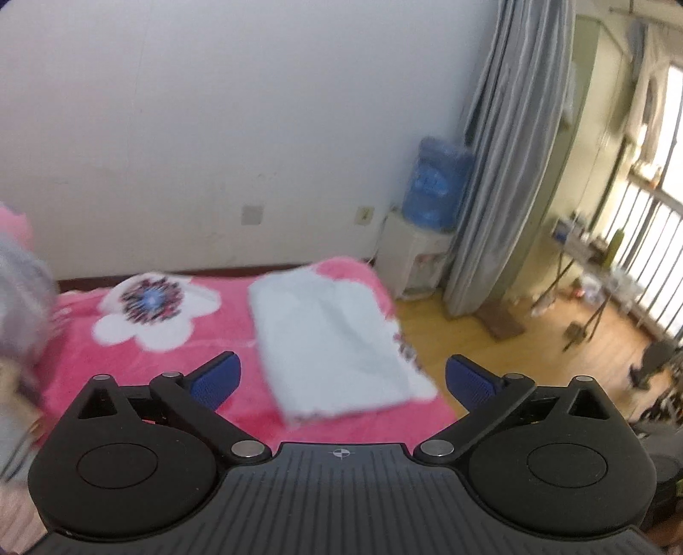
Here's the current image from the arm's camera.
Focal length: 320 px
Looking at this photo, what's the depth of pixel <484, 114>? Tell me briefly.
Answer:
The scene depth at pixel <484, 114> is 113.2 centimeters.
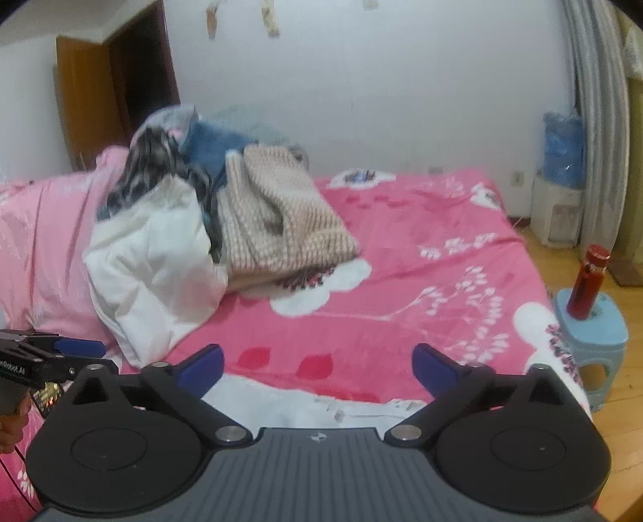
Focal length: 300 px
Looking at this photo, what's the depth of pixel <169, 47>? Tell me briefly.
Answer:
The scene depth at pixel <169, 47> is 154.3 centimeters.
